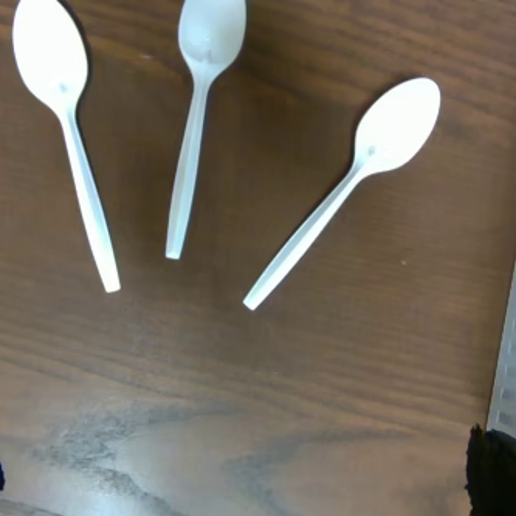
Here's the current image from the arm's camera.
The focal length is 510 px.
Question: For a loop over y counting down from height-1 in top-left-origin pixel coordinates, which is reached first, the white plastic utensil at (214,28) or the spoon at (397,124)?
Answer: the spoon

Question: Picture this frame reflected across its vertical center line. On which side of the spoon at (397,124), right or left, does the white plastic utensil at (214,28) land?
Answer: right

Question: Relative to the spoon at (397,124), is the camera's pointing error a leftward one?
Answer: yes

